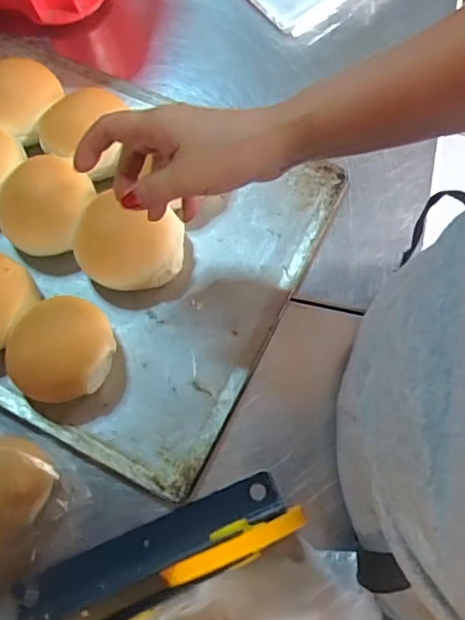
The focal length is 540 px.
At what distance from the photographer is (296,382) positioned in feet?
1.473

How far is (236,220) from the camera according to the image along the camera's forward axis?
49.1cm

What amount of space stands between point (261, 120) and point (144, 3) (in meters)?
0.384

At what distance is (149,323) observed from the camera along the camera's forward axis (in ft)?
1.532

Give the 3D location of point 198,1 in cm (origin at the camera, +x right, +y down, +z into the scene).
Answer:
(-3.7, -33.6, 57.9)

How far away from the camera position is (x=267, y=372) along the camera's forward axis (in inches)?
17.71

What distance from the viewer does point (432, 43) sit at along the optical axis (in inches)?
11.68

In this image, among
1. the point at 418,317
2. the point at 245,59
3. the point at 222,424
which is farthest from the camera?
the point at 245,59

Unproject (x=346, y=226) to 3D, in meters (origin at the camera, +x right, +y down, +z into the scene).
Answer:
(0.104, -0.076, 0.485)

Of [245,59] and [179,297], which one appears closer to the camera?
[179,297]

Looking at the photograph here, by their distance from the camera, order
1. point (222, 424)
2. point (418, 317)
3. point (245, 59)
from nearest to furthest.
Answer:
1. point (418, 317)
2. point (222, 424)
3. point (245, 59)

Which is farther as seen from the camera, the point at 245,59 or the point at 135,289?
the point at 245,59

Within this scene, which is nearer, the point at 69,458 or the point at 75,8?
the point at 69,458

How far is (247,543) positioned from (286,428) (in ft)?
0.523

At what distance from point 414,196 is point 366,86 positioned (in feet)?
0.680

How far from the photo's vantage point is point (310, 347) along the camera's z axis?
1.496 feet

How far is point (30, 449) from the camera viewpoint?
42.4cm

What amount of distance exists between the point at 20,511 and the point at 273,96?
0.438 metres

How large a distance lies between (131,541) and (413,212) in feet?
1.207

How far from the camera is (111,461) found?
0.432 m

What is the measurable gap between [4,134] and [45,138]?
36 mm

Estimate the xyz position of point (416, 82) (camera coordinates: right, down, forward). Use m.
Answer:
(0.105, -0.130, 0.305)

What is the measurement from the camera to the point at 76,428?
442 mm
